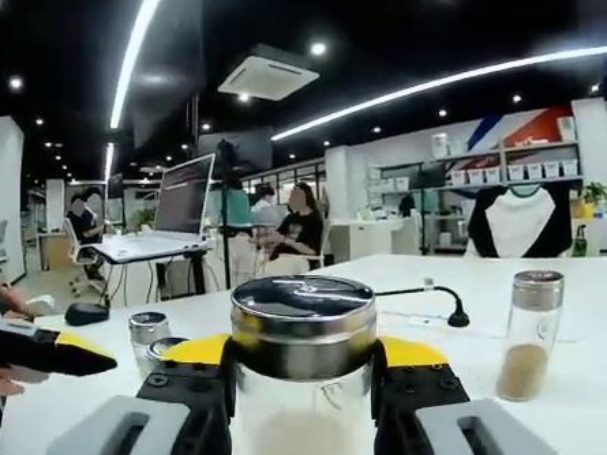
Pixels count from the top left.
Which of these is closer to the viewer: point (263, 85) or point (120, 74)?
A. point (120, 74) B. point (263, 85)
A.
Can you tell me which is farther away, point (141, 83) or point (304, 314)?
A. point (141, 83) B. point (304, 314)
A.
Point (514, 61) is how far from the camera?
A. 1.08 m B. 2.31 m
B.
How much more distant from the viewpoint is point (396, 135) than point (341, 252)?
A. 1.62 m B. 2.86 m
A.
